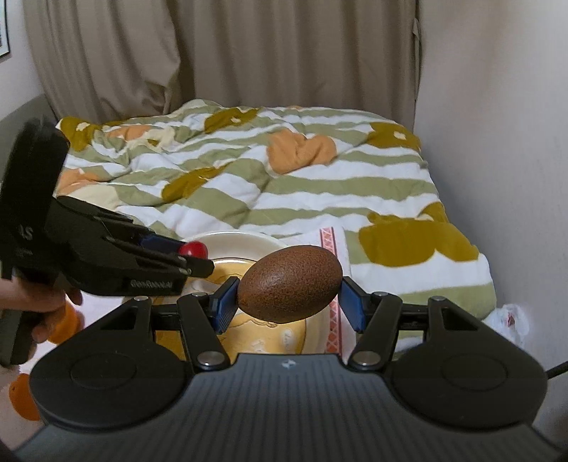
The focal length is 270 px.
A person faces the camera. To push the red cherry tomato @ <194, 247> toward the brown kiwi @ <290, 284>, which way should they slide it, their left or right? left
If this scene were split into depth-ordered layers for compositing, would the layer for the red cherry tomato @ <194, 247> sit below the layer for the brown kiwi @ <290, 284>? yes
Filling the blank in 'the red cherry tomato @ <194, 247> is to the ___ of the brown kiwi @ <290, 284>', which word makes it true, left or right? left
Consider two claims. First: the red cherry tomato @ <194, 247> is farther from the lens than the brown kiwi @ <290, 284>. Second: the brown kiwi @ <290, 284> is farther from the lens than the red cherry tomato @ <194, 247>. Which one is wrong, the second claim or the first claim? the second claim
